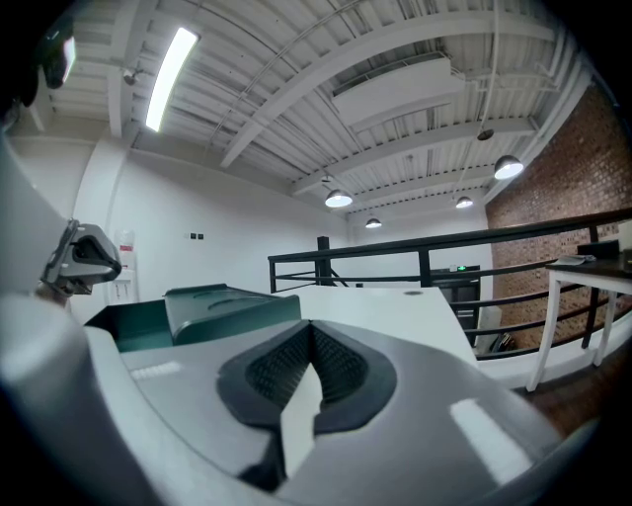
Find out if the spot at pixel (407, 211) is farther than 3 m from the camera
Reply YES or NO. YES
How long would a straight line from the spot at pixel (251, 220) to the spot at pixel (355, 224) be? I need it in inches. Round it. Around 157 in.
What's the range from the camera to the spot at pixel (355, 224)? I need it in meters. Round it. That's 5.46 m.
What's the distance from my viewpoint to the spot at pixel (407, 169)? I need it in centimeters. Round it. I'd say 290 cm.
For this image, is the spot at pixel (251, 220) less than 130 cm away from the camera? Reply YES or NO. NO
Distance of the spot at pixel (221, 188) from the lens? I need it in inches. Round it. That's 82 in.
